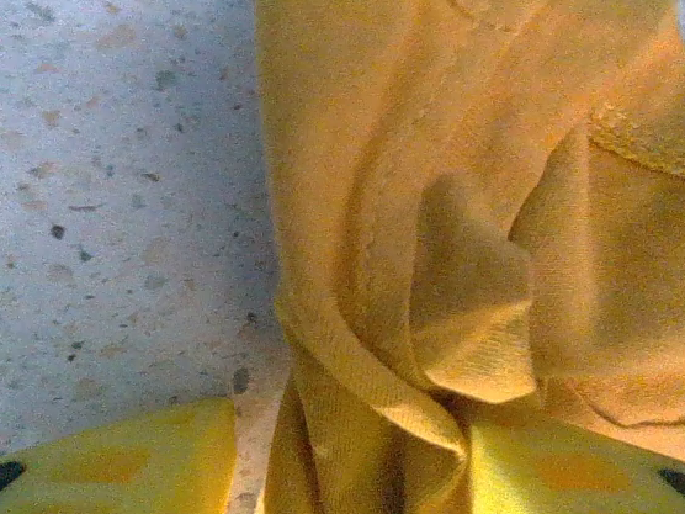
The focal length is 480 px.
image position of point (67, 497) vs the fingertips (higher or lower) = lower
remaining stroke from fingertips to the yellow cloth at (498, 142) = 2 centimeters
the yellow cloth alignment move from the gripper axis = right by 3 centimeters, then up by 5 centimeters
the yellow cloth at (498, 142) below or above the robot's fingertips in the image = above
